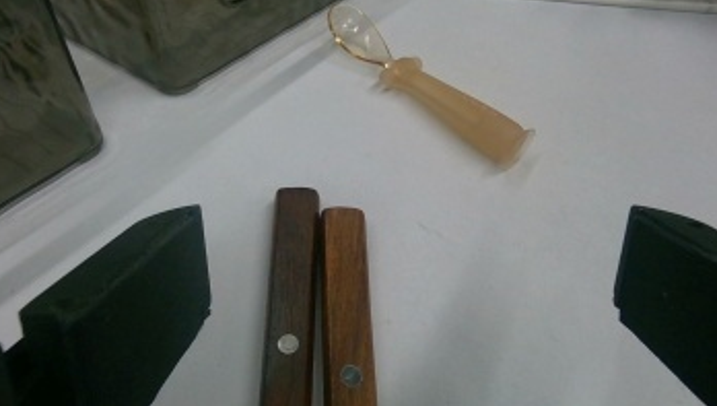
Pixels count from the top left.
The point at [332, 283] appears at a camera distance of 14.2 cm.
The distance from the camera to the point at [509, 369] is 14.1 cm.
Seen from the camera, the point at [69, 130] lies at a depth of 16.5 cm.
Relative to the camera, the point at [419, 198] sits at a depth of 18.3 cm.
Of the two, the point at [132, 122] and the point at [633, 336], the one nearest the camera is the point at [633, 336].
